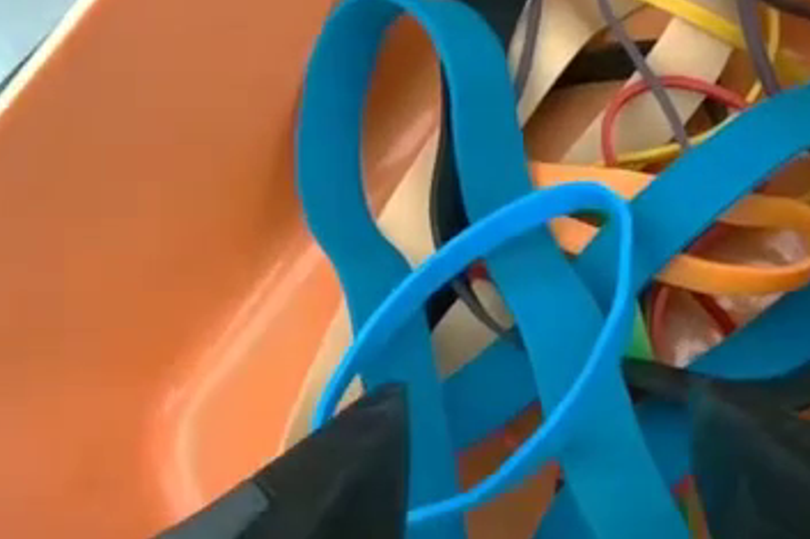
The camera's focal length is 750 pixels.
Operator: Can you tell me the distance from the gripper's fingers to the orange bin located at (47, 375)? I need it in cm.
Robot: roughly 10.7 centimetres
